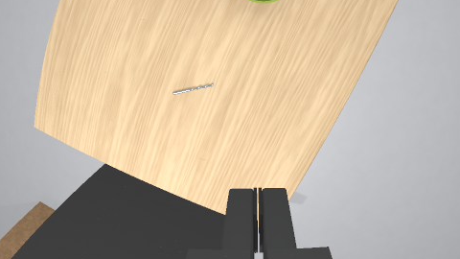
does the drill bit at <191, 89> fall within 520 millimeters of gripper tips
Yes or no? Yes
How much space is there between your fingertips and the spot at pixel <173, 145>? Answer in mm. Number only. 328
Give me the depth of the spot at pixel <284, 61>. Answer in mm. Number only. 377
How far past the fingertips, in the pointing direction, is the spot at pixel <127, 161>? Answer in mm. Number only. 285
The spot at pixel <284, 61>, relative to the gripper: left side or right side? right
